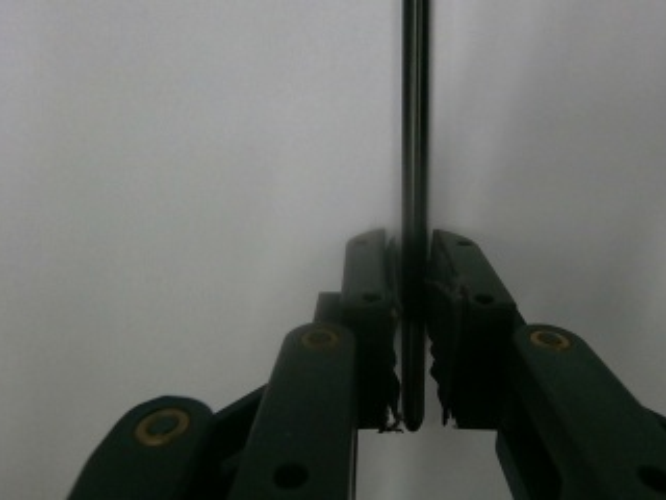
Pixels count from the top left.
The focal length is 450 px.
Question: Distance of pixel [252, 336] from the lens? Report lengths in centimetres.
Answer: 11.2 cm.

Question: I'd like the distance from the camera to the stick at [415, 209]. Report lengths in centimetres.
Answer: 9.8 cm.

Question: camera to pixel [190, 36] distance pls
Report lengths in centimetres.
Answer: 10.0 cm.

Question: how far apart pixel [381, 90] and pixel [252, 336]
Report lengths in centimetres.
Answer: 6.5 cm.

Question: need distance pixel [103, 101] to the stick at [415, 209]
Report lengths in centimetres.
Answer: 7.3 cm.

Question: does the camera sit more than 4 cm from pixel [23, 226]
(Y/N)
Answer: Y.

Question: What depth does the camera see pixel [583, 38] at? Report lengths in centimetres.
Answer: 9.6 cm.

Question: Quick one: depth of pixel [602, 211]? Report lengths in centimetres.
Answer: 10.3 cm.

